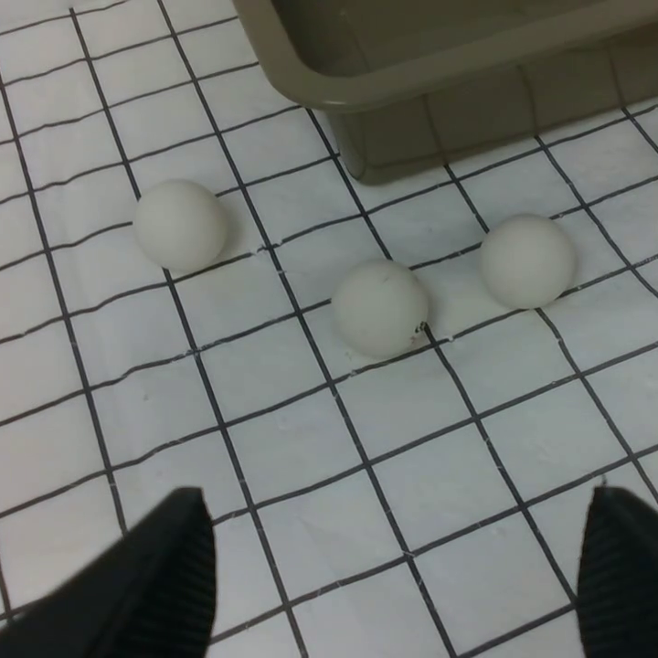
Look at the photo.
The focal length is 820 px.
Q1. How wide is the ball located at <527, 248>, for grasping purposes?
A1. 4.0 cm.

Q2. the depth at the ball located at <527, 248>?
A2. 34.0 cm.

